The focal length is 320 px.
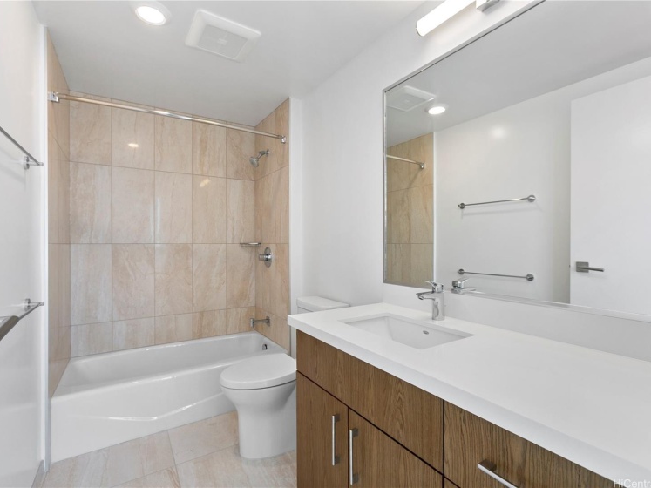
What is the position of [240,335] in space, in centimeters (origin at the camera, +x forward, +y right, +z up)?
(300, -79, -85)

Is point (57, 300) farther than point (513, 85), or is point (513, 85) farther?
point (57, 300)

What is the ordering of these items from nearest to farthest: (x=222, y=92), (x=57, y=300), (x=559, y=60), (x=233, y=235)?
(x=559, y=60) < (x=57, y=300) < (x=222, y=92) < (x=233, y=235)

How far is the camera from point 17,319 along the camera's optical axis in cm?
86

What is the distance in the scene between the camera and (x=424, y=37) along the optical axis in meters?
1.52

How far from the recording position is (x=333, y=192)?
7.13 feet

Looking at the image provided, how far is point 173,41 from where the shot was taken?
180 centimetres

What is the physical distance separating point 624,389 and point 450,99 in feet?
3.93

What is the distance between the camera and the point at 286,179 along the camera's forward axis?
8.49 ft

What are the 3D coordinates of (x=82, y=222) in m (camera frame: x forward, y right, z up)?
(2.46, -1.87, 0.16)

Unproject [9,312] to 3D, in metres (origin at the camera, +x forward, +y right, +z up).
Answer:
(1.21, -1.20, -0.26)

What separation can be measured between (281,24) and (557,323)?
1813 millimetres

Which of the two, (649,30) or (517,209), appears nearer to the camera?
(649,30)

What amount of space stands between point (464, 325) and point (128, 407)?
2010mm

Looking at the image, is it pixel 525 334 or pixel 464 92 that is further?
pixel 464 92

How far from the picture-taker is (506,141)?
48.4 inches

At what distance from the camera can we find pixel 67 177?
2316 millimetres

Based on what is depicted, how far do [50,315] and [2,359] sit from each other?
718 millimetres

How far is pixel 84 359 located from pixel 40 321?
33.4 inches

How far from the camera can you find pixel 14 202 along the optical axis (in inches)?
50.9

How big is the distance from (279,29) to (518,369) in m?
1.85

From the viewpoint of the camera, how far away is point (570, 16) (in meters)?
1.04

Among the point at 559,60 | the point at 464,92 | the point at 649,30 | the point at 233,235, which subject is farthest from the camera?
the point at 233,235
